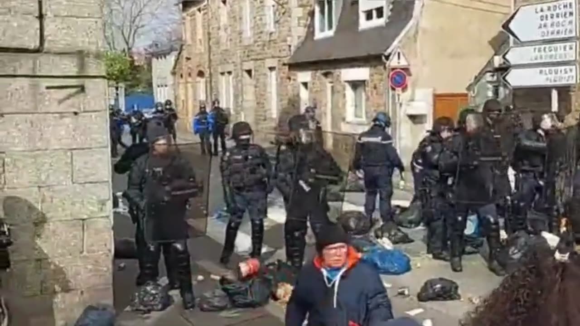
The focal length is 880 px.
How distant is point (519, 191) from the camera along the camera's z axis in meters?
10.4

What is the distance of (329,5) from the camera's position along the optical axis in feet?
80.2

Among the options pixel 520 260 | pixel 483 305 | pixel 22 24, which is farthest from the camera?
pixel 22 24

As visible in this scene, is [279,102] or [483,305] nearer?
[483,305]

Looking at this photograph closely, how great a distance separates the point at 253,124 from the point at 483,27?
1193 centimetres

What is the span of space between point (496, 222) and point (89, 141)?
4.62 meters

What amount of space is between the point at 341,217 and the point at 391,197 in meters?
2.10

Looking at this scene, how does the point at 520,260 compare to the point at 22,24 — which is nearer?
the point at 520,260

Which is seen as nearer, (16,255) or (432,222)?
(16,255)

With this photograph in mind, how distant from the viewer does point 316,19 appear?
25.4 metres

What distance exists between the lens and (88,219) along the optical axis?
7.14 metres

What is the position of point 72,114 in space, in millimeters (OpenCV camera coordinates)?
(-1742, -390, 7016)

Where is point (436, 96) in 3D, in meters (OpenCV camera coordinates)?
(3.22, -1.46, 19.31)

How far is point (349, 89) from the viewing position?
22.0m

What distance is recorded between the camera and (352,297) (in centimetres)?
466

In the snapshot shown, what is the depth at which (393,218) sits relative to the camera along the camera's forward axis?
468 inches

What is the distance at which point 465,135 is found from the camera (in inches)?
368

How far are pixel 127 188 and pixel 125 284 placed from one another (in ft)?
3.32

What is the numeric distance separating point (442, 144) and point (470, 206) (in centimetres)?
110

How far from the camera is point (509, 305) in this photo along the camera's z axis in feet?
6.60

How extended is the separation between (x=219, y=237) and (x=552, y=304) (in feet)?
33.4

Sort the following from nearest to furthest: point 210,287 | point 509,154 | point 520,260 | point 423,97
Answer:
point 520,260, point 210,287, point 509,154, point 423,97

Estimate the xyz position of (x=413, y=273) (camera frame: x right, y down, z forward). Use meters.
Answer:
(1.33, 1.19, 9.43)
